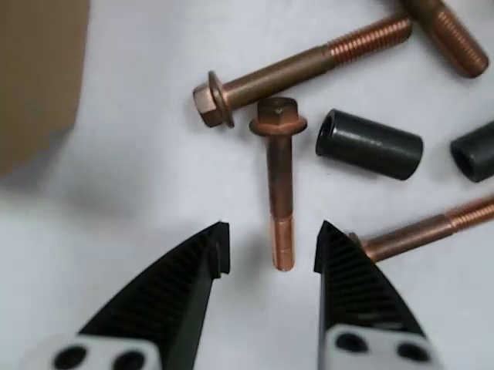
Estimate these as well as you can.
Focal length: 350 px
how long is the sleeve located at (x=370, y=143) actually, not in the image
Report lengths in inches.
=> 1.4 inches
How wide should I open the fingers to get around the sleeve located at (x=370, y=143), in inches?
=> 0.7 inches
